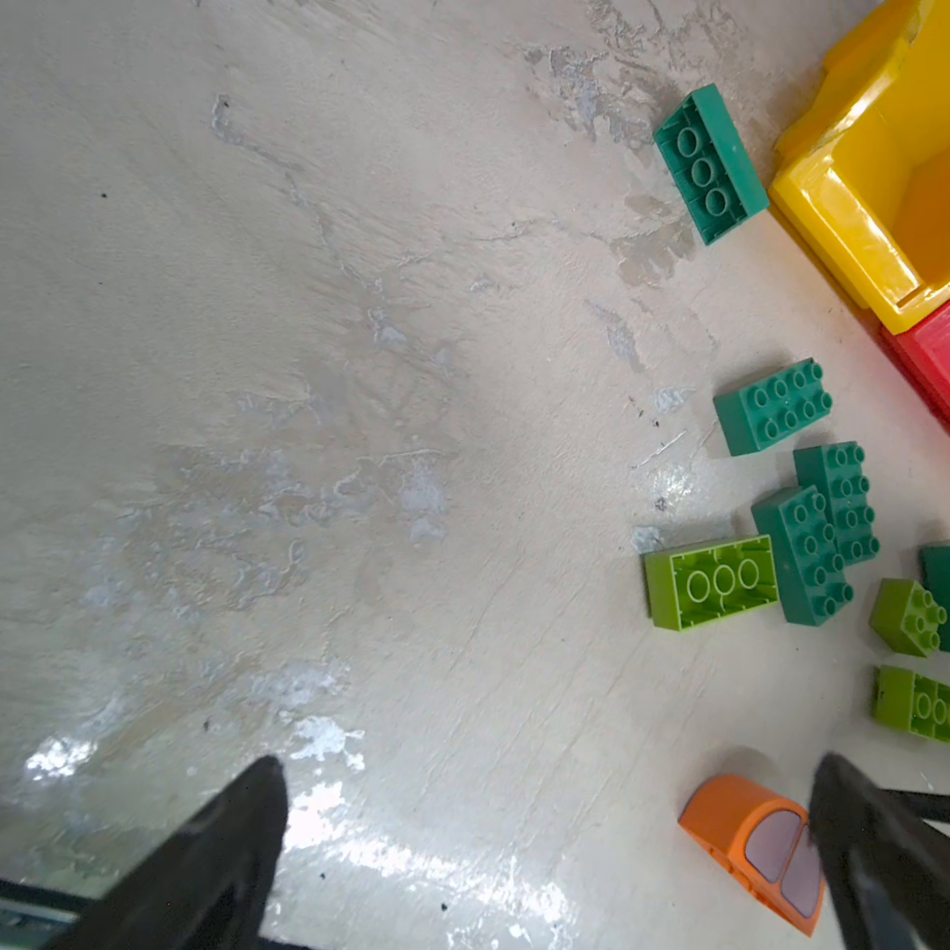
1. If the gripper shifted slightly left, as seen from its camera, would its distance to the dark teal lego near 700,143 become larger or smaller?
larger
2. In the camera image, does the orange lego near 743,820 fail to be on the gripper's right?
no
